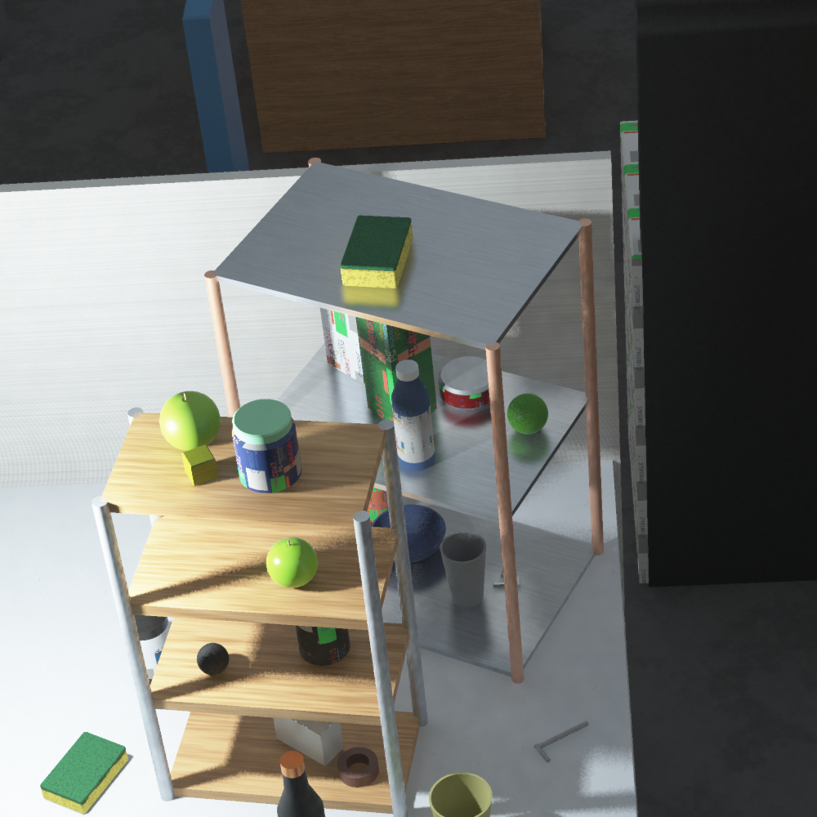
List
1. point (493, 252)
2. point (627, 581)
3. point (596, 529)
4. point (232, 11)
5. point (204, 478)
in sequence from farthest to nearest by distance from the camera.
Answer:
point (232, 11)
point (627, 581)
point (596, 529)
point (493, 252)
point (204, 478)

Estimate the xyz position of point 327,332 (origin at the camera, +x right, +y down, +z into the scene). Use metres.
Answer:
(-0.117, -0.109, 3.256)

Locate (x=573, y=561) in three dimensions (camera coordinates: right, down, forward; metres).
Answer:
(0.246, 0.228, 3.371)

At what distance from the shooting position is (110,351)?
343.4 centimetres

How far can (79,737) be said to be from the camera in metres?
3.159

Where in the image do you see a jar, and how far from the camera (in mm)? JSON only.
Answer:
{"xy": [266, 446], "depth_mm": 2682}

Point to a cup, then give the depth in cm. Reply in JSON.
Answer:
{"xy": [465, 567], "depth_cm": 325.1}

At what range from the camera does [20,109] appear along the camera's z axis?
18.820ft

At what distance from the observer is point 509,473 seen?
121.49 inches

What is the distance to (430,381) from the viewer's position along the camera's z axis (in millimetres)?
3164

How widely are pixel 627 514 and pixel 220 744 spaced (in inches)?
57.86

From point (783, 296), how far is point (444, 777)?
3.993 ft

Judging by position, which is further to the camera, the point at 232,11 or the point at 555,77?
the point at 232,11

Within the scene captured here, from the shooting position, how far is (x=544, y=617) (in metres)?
3.288

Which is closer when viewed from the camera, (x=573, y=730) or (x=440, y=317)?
(x=440, y=317)

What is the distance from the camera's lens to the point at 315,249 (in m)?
3.011

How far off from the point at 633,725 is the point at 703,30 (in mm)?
1254

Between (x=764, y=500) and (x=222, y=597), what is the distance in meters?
1.525

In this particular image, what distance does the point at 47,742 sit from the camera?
319.4 cm
